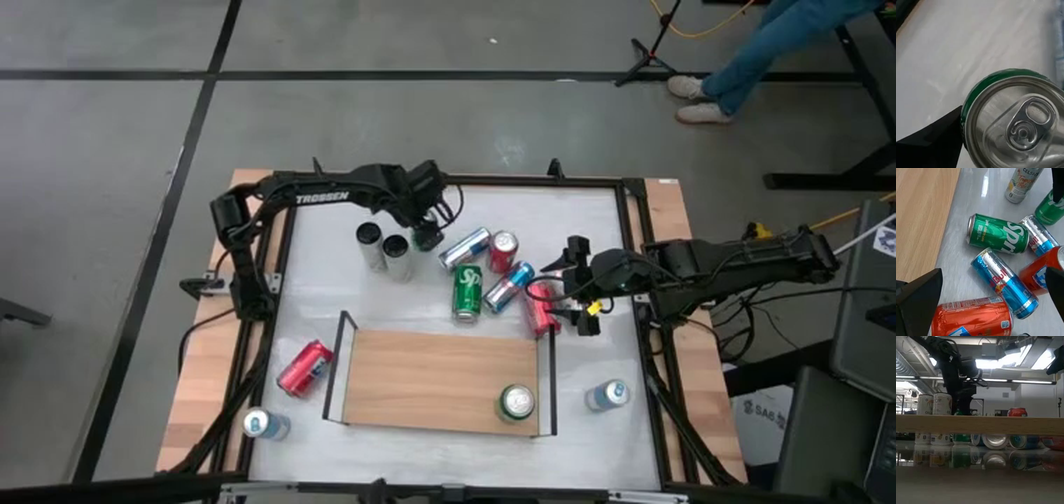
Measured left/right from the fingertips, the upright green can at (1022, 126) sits 0.3 centimetres to the right.
